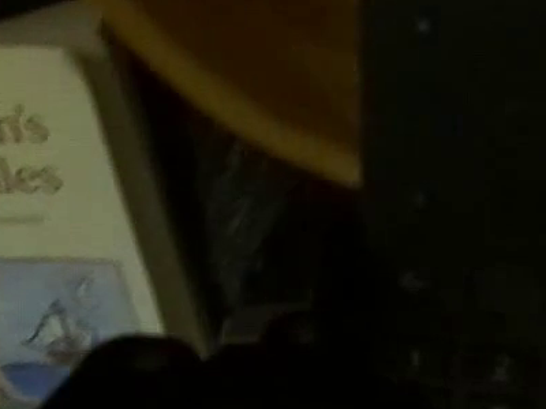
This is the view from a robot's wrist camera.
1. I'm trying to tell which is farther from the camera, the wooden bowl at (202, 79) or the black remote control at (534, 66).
the wooden bowl
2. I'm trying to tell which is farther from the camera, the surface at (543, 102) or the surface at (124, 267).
the surface at (124, 267)
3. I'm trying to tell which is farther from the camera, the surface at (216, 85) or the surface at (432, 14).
the surface at (216, 85)
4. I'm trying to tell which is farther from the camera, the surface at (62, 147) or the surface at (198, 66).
the surface at (62, 147)
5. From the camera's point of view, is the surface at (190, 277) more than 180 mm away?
yes
